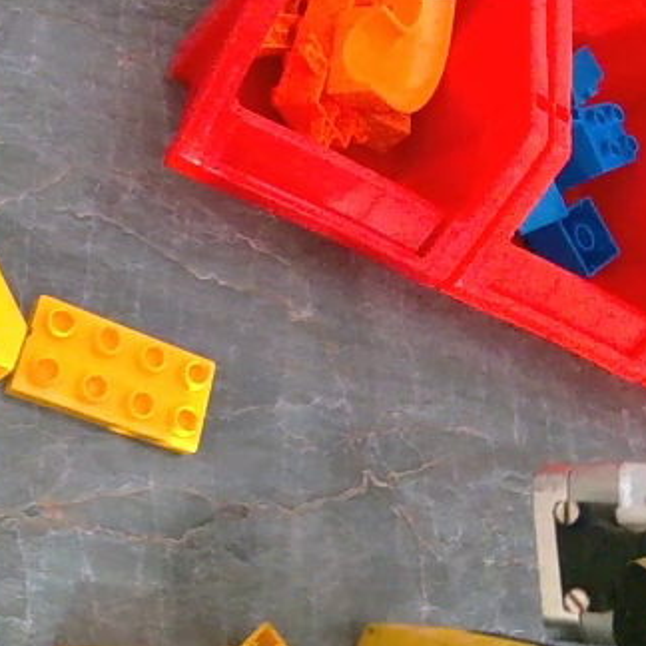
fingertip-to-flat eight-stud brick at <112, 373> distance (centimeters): 15.8
